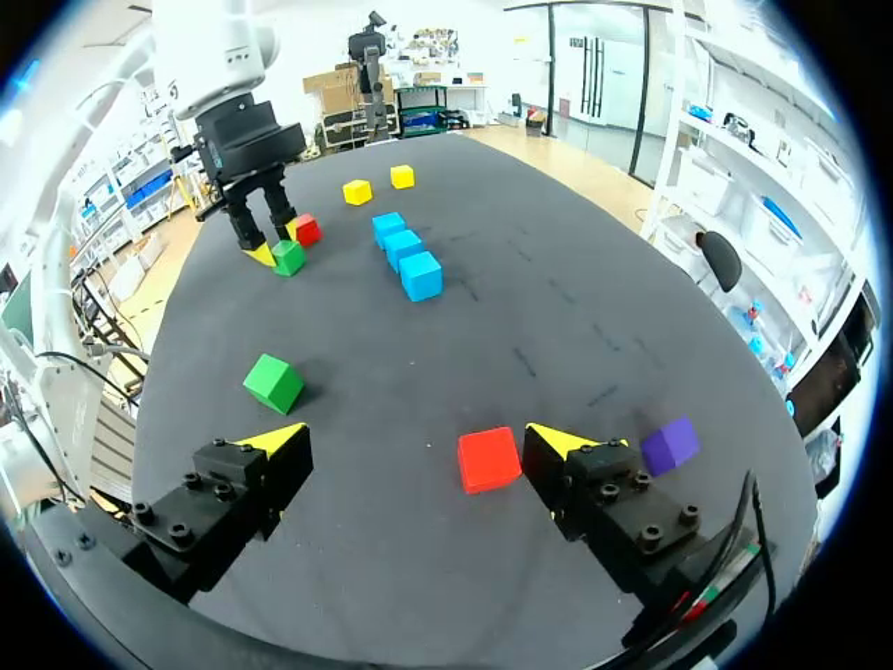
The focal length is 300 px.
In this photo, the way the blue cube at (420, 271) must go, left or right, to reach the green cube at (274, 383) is left.
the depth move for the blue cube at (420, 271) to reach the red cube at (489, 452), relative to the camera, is closer
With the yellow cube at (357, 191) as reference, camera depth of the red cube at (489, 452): closer.
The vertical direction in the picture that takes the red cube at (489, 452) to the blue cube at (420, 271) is up.
